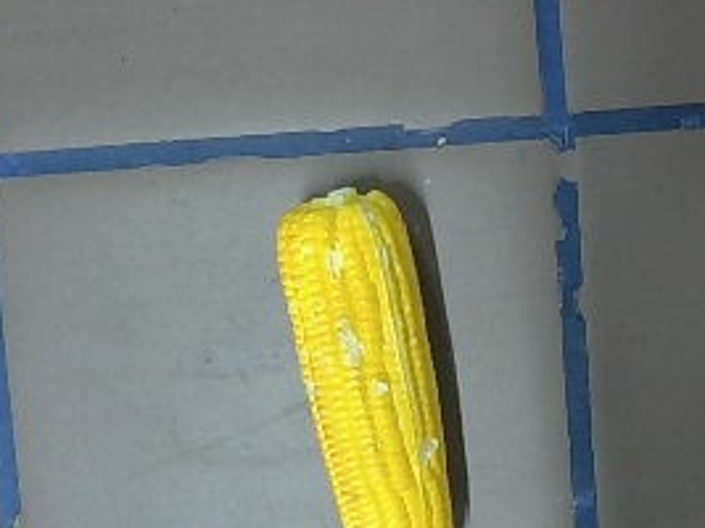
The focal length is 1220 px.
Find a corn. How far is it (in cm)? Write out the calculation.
Position in the image: (347, 257)
Edges: (319, 435), (440, 408)
Size in pixels = √((440 - 319)² + (435 - 408)²) = 124 px
True size ≈ 4.7 cm
Distance from the camera = focal length · true size / size in pixels = 1220 · 4.7 / 124 = 46.2 cm
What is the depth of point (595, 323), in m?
0.50
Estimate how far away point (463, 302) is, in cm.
50.4
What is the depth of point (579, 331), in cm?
50.4
